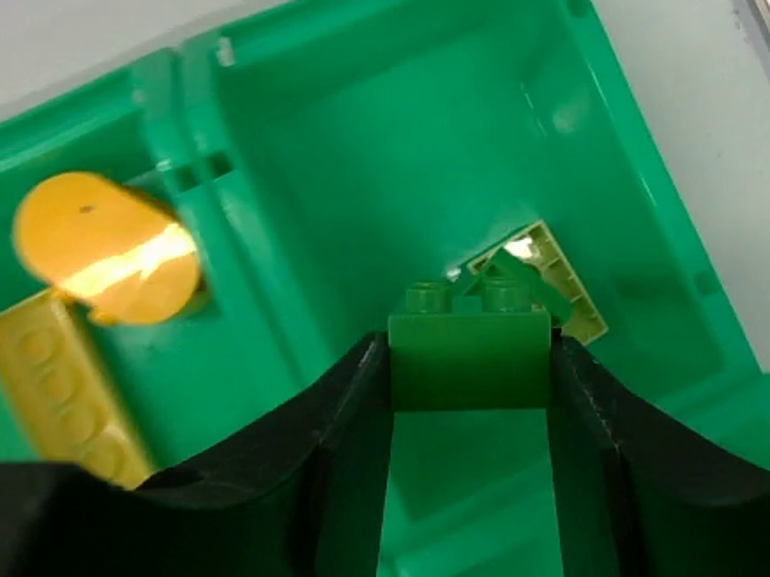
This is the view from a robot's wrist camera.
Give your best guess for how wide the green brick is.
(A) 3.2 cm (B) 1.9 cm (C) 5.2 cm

(A) 3.2 cm

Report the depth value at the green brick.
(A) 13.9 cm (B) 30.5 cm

(A) 13.9 cm

